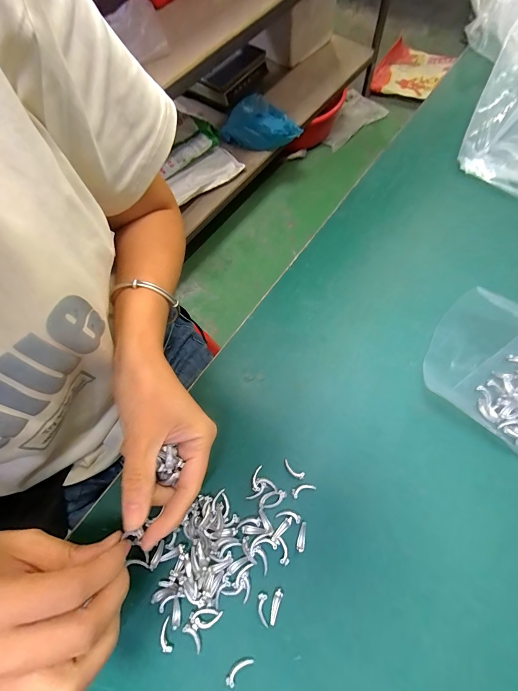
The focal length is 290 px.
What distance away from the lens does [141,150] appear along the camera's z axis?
0.235m

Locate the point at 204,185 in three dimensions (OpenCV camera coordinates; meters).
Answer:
(-0.189, -0.554, 1.016)

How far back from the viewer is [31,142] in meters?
0.156

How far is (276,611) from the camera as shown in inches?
8.34

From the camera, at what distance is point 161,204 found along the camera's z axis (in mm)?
304

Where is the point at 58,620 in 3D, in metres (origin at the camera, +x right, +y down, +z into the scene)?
(-0.098, 0.134, 0.143)

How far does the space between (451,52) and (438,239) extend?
5.875 ft

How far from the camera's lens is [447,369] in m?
0.271

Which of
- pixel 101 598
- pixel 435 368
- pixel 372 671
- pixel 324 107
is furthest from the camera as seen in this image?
pixel 324 107

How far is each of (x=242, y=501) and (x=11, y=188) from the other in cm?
25.5

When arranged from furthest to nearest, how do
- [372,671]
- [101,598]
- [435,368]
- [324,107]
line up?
[324,107]
[435,368]
[372,671]
[101,598]

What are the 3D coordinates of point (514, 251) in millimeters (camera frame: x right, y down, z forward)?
(267, -98, 306)

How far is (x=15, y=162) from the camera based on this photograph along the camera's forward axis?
152mm

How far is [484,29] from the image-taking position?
1.363 feet

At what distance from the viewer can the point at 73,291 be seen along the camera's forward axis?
193mm

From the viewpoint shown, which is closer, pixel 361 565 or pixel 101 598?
pixel 101 598

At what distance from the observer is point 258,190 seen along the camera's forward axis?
4.322 feet

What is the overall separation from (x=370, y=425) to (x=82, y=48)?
32.7 cm

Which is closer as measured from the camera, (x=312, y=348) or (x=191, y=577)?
(x=191, y=577)

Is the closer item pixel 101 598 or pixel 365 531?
pixel 101 598

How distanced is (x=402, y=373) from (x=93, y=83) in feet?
1.039

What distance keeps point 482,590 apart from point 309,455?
0.151 meters

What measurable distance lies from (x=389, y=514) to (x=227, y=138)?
1318mm
